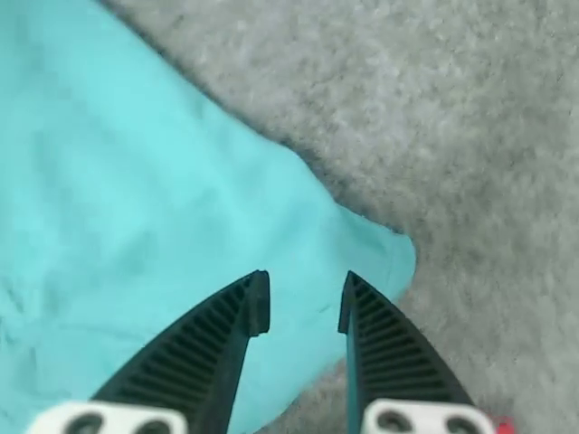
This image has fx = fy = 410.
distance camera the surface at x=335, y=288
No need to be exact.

Looks like 0.21m.

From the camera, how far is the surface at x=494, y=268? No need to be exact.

0.22m or so.

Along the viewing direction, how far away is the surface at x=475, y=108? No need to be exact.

0.20m from the camera.

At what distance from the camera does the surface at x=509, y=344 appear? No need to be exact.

The depth is 0.24m.

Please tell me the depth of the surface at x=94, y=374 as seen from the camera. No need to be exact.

Depth: 0.21m.

